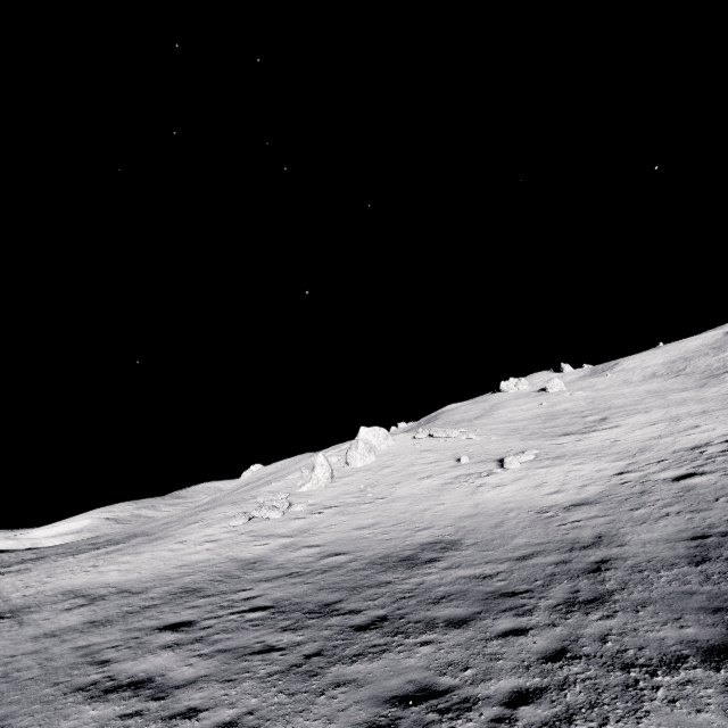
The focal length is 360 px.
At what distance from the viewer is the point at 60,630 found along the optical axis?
11281 millimetres

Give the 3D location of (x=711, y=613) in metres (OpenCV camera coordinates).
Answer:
(5.93, 4.26, 6.21)

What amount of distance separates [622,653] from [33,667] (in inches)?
509

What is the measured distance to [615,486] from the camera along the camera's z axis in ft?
53.5

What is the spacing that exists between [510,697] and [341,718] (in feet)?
7.97

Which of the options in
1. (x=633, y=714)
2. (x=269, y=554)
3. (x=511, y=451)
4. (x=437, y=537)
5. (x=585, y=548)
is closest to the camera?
(x=633, y=714)

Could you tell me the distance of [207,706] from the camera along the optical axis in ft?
20.2

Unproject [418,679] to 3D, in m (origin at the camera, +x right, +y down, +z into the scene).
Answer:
(0.88, 5.13, 5.91)

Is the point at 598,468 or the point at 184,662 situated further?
the point at 598,468

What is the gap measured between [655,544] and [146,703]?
12.3 m

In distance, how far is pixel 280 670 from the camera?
22.9 ft

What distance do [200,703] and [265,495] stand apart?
20306 mm

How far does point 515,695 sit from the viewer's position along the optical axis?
16.8ft

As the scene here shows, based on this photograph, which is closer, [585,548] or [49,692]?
[49,692]

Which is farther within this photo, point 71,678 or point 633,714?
point 71,678

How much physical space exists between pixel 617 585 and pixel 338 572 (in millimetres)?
8400

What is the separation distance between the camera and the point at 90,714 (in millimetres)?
6465

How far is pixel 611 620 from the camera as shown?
662 centimetres

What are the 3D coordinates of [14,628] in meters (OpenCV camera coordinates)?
(-11.58, 8.76, 12.05)

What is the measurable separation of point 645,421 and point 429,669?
32.9 metres

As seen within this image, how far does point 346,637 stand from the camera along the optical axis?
7.91 meters

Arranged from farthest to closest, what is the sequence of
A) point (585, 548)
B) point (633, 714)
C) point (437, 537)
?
point (437, 537) > point (585, 548) > point (633, 714)

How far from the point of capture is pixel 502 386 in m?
79.2
